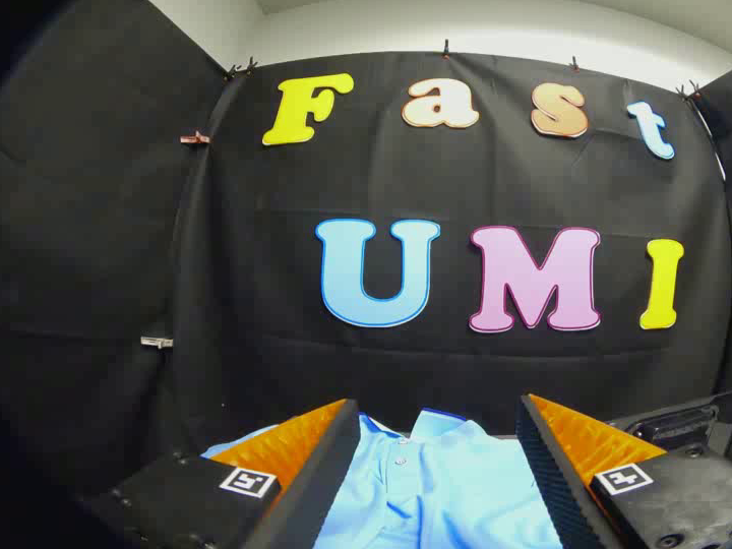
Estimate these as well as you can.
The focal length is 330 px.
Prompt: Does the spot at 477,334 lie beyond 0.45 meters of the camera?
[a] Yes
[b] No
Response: a

